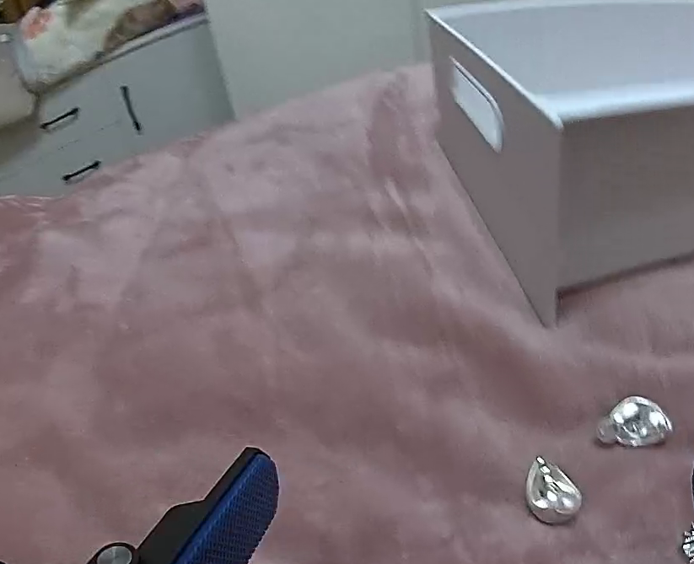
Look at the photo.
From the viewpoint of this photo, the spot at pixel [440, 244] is 27 centimetres away.
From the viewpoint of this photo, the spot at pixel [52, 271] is 35 centimetres away.
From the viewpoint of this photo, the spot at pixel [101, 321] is 29 centimetres away.
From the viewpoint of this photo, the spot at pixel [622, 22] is 28 centimetres away.
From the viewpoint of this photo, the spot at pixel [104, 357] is 27 centimetres away.
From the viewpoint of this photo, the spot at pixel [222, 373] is 24 centimetres away.
